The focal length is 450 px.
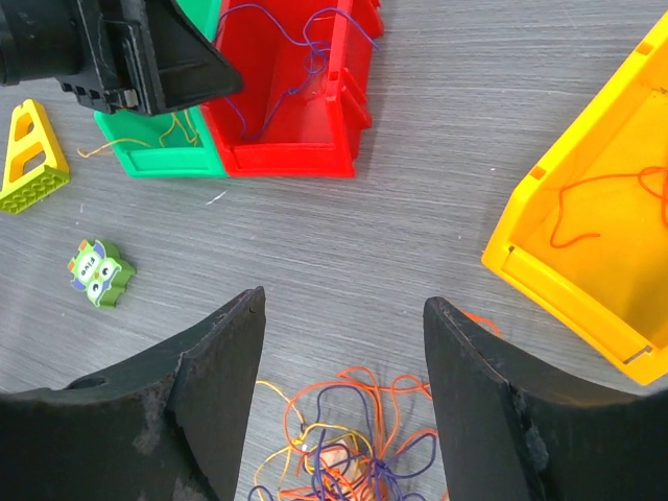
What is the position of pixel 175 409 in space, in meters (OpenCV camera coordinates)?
(-0.026, 0.026, 0.075)

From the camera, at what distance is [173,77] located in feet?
0.921

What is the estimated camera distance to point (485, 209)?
1.101ft

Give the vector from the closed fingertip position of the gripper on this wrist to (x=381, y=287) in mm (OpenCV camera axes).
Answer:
(35, 12, 207)

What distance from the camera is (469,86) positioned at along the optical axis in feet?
1.186

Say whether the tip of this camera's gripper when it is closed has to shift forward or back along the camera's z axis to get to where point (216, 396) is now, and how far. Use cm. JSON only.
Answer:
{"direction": "back", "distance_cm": 5.2}

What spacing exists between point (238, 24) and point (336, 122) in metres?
0.144

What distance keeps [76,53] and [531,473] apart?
288mm

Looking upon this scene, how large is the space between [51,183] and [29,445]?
1.892 feet

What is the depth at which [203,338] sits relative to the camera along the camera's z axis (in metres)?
0.101

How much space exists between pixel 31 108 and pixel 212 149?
33.5 cm

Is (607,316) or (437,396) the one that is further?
(607,316)

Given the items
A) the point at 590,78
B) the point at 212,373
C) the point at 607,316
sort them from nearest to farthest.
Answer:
1. the point at 212,373
2. the point at 607,316
3. the point at 590,78

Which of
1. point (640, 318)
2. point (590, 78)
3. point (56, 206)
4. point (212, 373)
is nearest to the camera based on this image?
point (212, 373)

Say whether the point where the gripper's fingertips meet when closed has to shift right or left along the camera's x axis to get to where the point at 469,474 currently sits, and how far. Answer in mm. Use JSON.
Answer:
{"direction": "right", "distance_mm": 25}

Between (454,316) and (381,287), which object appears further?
(381,287)

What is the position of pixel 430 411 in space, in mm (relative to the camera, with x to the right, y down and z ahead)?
(70, 117, 323)

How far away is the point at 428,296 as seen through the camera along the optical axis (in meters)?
0.340

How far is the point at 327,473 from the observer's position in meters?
0.330

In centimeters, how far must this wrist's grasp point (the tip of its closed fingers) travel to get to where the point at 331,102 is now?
21.0

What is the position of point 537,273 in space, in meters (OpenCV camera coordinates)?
(0.125, 0.014, 0.273)

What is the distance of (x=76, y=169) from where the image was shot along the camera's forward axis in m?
0.534

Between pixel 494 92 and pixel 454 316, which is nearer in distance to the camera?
pixel 454 316

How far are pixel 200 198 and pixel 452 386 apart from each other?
1.276 ft

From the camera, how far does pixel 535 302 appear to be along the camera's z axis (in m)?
0.285

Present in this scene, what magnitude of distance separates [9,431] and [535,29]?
407mm

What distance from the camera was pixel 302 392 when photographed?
365 mm
